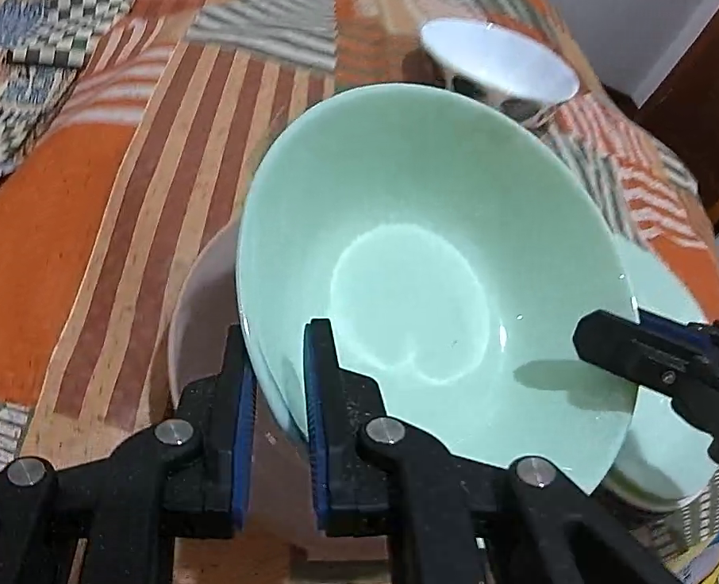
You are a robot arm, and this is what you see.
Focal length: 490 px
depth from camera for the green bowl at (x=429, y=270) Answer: Around 7.3 in
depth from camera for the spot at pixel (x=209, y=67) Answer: Around 12.1 in
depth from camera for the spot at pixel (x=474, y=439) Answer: Around 6.5 in
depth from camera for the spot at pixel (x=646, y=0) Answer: Around 63.6 in
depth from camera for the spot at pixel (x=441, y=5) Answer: Around 21.2 in
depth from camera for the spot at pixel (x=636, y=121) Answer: Around 84.4 in
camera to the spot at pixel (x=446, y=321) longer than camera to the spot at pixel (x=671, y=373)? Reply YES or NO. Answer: YES
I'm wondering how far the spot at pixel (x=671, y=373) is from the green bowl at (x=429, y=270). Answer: Around 3.9 in
